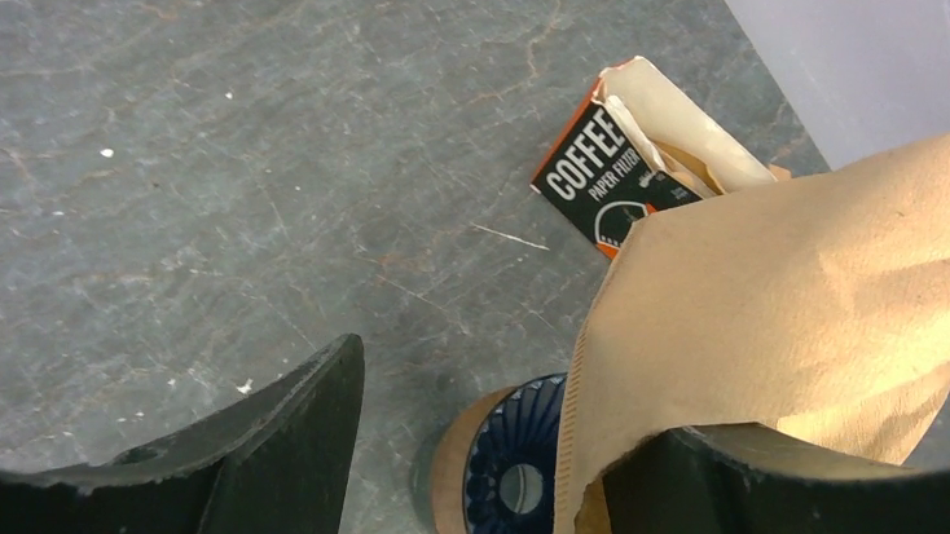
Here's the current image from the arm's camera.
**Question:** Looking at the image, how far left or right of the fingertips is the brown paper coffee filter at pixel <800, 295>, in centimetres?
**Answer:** 6.2 cm right.

